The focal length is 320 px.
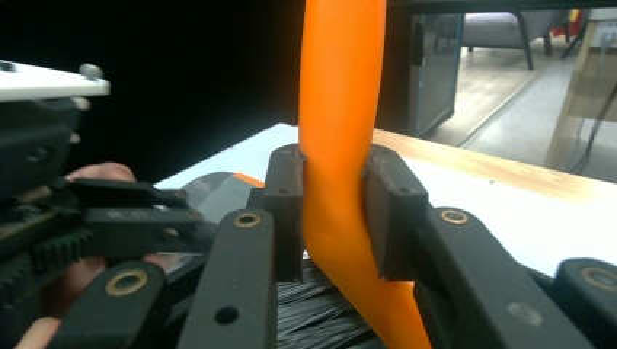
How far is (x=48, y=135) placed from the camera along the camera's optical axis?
12.4cm

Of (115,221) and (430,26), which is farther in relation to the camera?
(430,26)

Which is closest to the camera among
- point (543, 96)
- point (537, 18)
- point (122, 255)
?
point (122, 255)

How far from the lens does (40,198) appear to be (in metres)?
0.133

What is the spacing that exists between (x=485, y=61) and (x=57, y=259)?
3910 millimetres

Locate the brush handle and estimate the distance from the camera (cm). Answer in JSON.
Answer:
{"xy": [342, 137], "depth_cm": 8.9}

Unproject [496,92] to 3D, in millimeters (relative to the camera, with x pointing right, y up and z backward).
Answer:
(1511, 655, -2513)

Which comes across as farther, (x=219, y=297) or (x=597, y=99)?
(x=597, y=99)

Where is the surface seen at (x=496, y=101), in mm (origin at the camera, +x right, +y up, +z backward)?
(1418, 549, -2358)

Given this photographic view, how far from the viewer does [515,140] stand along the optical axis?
1820mm

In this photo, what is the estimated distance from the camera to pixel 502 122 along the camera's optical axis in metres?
2.032

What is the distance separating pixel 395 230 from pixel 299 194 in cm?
2.6

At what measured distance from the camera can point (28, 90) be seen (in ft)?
0.378

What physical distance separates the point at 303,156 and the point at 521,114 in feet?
8.239

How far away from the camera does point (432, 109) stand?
1807 millimetres

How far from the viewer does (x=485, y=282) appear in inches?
2.12

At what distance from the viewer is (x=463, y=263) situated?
0.191ft

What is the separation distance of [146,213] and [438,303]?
0.129 m
